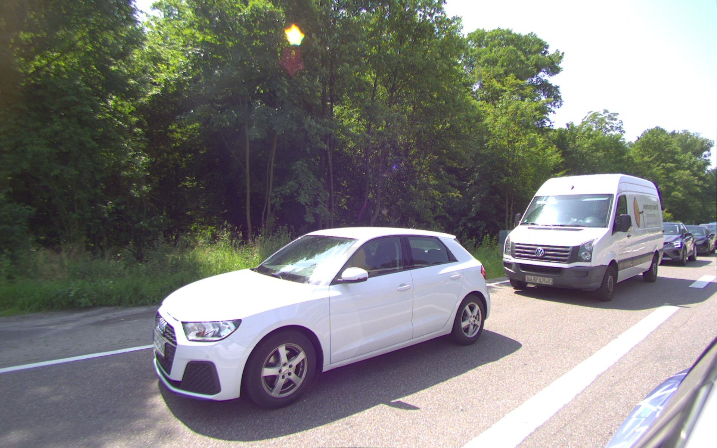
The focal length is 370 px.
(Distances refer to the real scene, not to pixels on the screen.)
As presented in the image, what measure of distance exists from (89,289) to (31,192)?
6.12 meters

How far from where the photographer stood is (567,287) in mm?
7675

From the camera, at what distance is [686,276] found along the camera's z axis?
398 inches

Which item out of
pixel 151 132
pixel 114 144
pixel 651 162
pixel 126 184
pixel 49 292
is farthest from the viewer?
pixel 651 162

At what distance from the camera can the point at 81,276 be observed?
7.57 metres

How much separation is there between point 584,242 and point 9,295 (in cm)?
1005

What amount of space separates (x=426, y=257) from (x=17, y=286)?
22.6ft

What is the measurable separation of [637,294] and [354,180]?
12968mm

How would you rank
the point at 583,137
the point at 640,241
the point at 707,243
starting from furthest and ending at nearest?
1. the point at 583,137
2. the point at 707,243
3. the point at 640,241

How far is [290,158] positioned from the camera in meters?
16.6

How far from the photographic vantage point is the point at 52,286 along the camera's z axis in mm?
6366

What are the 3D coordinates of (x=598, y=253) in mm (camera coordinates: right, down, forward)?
(4518, 602, 6833)

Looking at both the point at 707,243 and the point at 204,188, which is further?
the point at 707,243

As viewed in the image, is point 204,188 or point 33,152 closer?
point 33,152

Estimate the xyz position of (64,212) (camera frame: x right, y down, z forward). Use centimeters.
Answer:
(-873, -21, 1120)

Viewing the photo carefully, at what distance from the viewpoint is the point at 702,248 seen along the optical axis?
679 inches

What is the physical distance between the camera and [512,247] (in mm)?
8090

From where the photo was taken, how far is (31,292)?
6.27m

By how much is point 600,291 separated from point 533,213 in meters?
2.29

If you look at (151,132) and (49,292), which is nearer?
(49,292)

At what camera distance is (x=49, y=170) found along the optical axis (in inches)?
360

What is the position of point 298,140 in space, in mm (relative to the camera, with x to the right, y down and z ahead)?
(-2212, -3031, 14756)

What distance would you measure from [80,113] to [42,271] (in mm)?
4133
